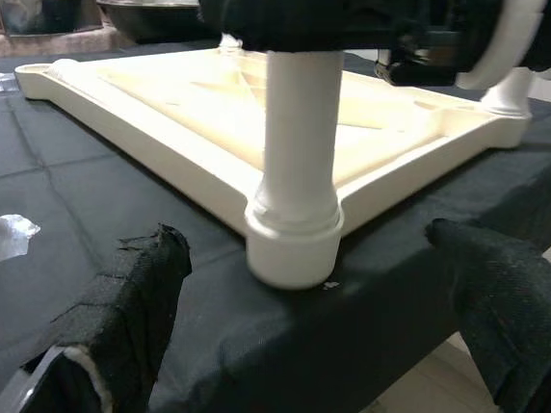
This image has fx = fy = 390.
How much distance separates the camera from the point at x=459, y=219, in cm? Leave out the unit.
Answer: 28.8
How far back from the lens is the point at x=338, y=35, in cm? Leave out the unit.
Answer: 11.4
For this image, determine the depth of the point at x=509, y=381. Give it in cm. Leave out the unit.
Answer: 6.8
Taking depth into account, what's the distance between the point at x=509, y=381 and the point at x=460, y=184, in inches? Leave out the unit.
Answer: 11.7
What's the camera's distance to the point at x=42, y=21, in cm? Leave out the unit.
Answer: 103.9
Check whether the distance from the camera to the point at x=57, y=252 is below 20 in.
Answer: Yes
